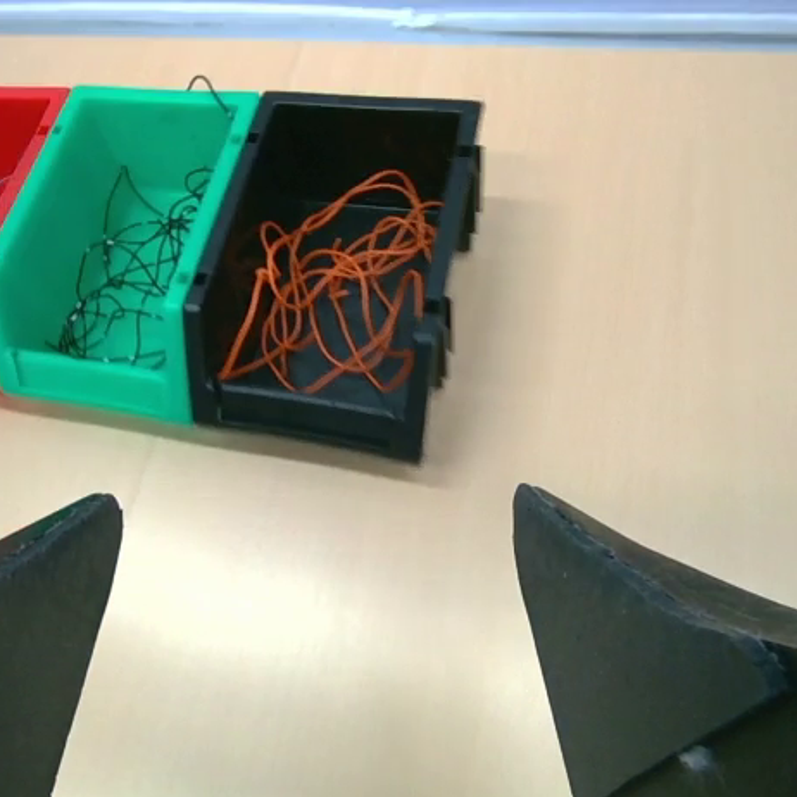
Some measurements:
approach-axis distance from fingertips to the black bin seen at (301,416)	133 mm
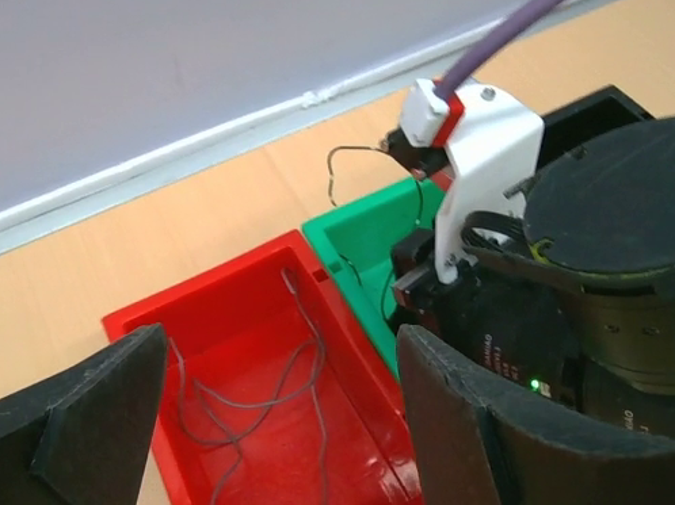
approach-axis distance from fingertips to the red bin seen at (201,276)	103 mm
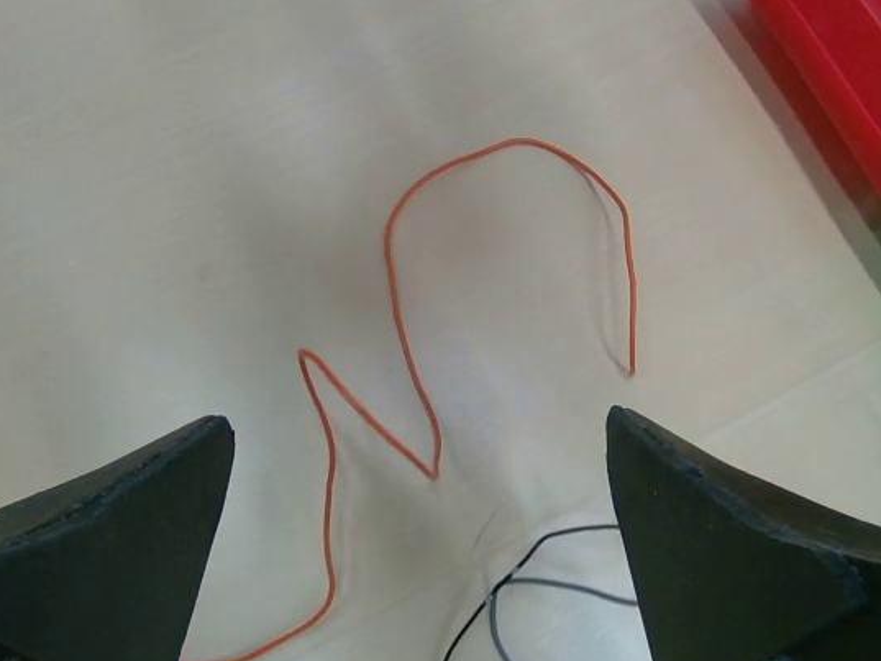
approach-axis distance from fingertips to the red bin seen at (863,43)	139 mm
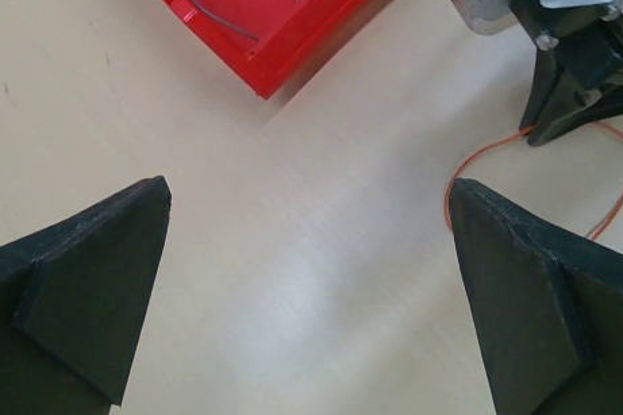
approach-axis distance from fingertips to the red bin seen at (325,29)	155 mm
